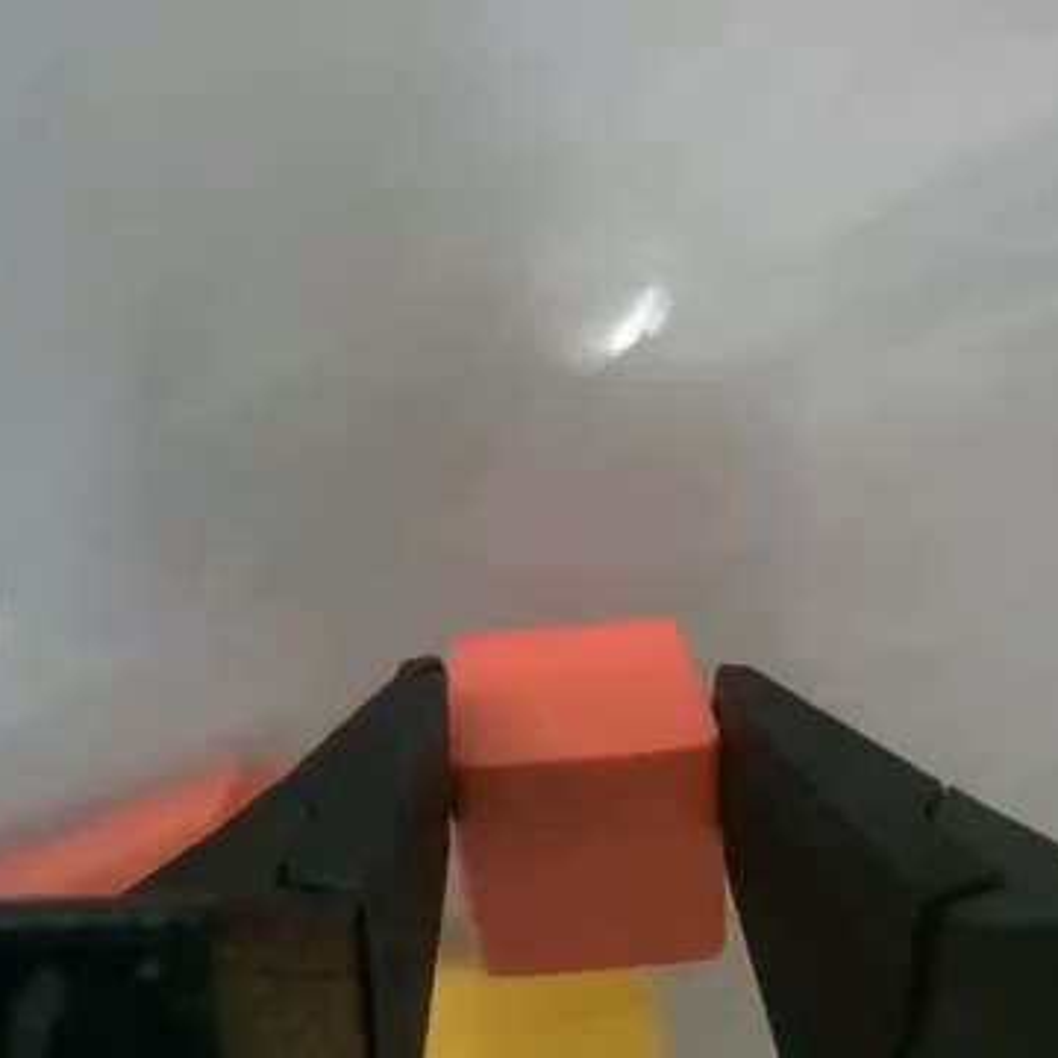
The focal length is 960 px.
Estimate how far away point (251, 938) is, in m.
0.043
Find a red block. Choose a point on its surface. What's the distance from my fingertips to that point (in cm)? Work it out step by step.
Where the fingertips would meet: pixel (585, 704), depth ~ 11.0 cm
Red block: pixel (574, 789), depth ~ 9.4 cm
Forward = object depth - fingertip depth = 9.4 - 11.0 = -1.6 cm
Right of the fingertips ~ -0.2 cm
Down from the fingertips ~ 0.6 cm
Distance = sqrt(forward**2 + right**2 + down**2) = sqrt((-1.6)**2 + (-0.2)**2 + 0.6**2) = 1.7 cm
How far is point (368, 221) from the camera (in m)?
0.124
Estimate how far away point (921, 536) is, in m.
0.147
